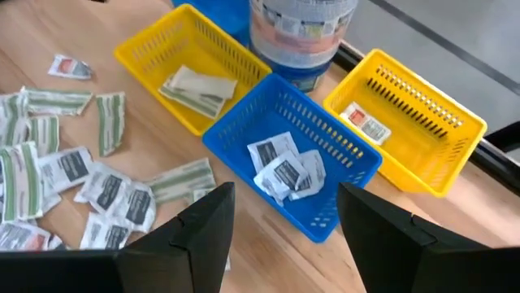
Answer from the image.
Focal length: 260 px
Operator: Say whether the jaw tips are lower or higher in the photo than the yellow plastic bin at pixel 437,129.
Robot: lower
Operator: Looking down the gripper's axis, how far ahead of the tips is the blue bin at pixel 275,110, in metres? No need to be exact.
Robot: 0.23 m
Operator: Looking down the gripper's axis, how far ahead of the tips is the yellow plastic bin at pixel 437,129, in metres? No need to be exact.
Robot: 0.22 m
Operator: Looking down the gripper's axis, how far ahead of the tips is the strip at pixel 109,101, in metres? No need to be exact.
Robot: 0.24 m
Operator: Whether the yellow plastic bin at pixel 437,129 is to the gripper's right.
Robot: yes
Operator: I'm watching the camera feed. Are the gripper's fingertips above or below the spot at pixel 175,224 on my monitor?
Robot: above
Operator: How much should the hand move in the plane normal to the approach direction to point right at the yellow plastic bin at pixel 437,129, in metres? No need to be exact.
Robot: right: 0.21 m, then down: 0.04 m
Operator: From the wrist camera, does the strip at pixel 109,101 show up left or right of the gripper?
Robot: left
